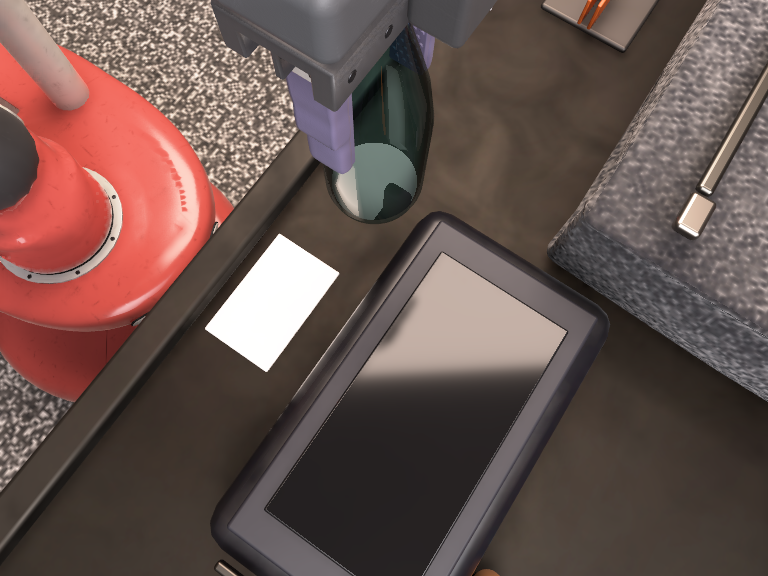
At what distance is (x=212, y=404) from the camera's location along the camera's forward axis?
393mm

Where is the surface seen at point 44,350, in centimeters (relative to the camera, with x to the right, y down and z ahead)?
(-57.2, 10.5, 98.8)

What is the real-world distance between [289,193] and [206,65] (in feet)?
3.56

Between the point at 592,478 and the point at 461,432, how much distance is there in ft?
0.35

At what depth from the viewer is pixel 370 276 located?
1.383 ft

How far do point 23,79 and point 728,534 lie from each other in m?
0.97

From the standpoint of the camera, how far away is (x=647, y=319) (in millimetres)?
387

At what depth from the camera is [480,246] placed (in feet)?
1.26

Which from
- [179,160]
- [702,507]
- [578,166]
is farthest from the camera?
[179,160]

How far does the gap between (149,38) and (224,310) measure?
1.21m

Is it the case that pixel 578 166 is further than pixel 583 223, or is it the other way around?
pixel 578 166

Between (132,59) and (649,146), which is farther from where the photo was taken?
(132,59)

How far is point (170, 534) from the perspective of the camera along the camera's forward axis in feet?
1.21

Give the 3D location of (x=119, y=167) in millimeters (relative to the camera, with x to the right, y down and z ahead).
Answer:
(-358, -163, 795)

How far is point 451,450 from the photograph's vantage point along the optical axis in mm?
344

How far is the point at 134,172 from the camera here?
0.79m

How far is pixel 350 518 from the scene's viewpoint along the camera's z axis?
1.089 feet

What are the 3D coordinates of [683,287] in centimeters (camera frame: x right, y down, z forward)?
(17.2, 0.0, 33.6)

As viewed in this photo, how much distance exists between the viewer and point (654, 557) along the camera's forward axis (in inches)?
14.69

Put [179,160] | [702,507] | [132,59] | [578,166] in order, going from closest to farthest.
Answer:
[702,507] → [578,166] → [179,160] → [132,59]

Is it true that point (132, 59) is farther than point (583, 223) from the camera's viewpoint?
Yes

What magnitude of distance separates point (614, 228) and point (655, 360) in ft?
0.43

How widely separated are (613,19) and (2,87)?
2.634 feet
